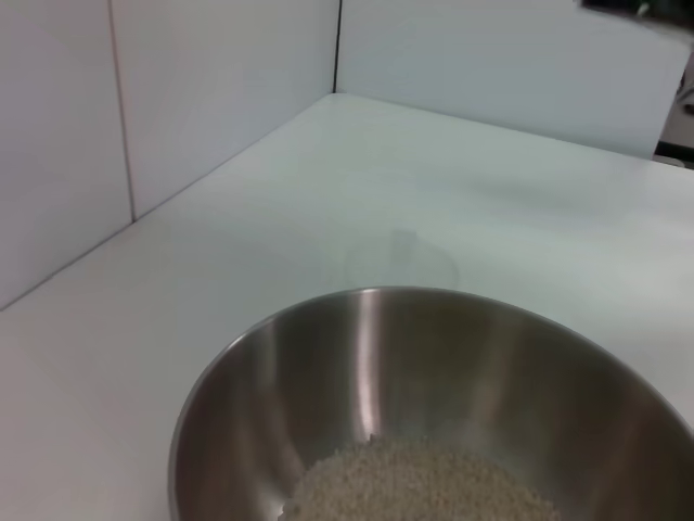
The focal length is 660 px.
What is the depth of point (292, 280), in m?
0.507
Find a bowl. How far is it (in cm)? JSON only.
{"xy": [461, 369], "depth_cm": 37.0}
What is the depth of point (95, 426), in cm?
38.0
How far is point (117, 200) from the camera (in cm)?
53.2
